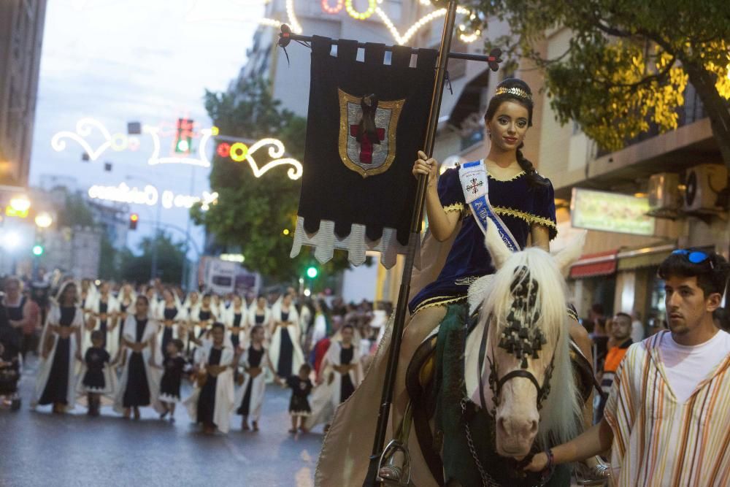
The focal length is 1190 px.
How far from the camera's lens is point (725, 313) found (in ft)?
40.9

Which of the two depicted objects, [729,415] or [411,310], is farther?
[411,310]

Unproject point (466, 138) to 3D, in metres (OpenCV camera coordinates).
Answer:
(3.14, -3.27, 37.12)

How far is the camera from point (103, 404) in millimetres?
21438

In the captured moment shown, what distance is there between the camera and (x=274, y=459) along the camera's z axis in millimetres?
13930

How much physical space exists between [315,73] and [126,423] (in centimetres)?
1234

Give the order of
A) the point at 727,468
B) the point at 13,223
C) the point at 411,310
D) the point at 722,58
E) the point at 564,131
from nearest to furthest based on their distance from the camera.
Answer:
the point at 727,468
the point at 411,310
the point at 722,58
the point at 564,131
the point at 13,223

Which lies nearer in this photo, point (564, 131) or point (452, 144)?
point (564, 131)

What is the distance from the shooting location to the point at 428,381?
5.52 metres

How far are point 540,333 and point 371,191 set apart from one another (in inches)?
83.5

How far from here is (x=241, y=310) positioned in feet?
87.9

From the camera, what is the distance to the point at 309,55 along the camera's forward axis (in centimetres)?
660

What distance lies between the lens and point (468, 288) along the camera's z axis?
5559mm

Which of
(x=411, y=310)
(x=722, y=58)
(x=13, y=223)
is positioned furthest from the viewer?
(x=13, y=223)

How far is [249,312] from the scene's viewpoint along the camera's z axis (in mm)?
26594

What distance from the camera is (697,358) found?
14.1 feet

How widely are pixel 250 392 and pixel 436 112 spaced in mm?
13236

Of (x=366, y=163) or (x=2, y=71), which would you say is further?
(x=2, y=71)

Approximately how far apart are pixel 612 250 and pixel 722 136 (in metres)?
12.2

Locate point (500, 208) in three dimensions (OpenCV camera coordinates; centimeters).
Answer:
(66, -17, 585)

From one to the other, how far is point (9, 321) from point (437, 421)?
13.1 m

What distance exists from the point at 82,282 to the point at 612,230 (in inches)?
440

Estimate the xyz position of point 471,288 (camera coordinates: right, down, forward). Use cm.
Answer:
(47, 20, 531)
